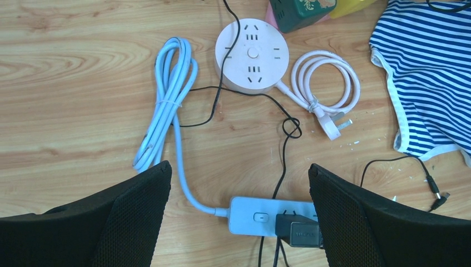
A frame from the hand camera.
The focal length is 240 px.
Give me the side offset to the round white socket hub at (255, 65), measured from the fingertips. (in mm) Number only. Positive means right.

18

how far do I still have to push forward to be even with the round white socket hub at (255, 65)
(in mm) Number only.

193

